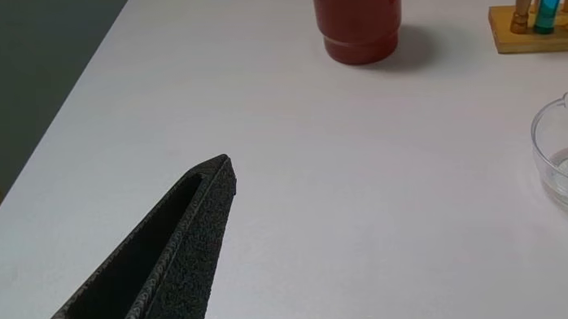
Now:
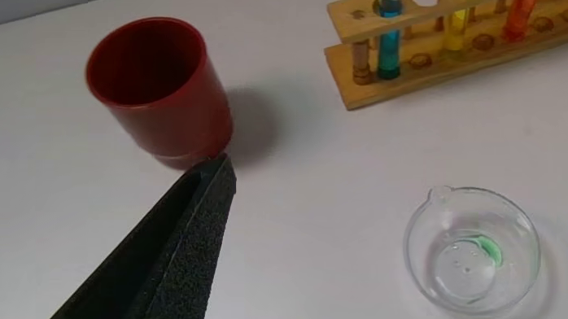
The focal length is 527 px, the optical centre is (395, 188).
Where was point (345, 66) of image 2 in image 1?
[505, 17]
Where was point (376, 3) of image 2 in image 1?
out of view
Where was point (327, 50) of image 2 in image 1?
[491, 8]
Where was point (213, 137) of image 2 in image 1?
[381, 37]
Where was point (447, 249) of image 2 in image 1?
out of view
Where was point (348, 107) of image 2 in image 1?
[500, 51]
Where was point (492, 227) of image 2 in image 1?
out of view
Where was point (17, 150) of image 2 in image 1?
[224, 30]
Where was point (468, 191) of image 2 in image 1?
out of view
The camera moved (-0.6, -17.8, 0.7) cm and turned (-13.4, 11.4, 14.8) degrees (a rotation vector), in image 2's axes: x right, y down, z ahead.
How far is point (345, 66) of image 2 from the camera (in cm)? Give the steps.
Same point in image 1: (505, 17)
Lens distortion: small
With the camera's turn undone = (505, 17) rotated by (13.4, -11.4, -14.8) degrees = (337, -141)
Shift in y = -141 − 66 = -207 px
Pixels from centre = -141 − 188 = -329 px
Depth = (focal length × move down − pixels from centre × move ahead) / shift = (527 × (-17.8) − (-329) × 0.7) / (-207) = (-9380.6 − (-230.3)) / (-207) = -9150.3 / (-207) = 44.2 cm
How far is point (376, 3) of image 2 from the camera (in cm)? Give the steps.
Same point in image 1: out of view, so can't triangulate
Estimated depth ≈ 38.2 cm
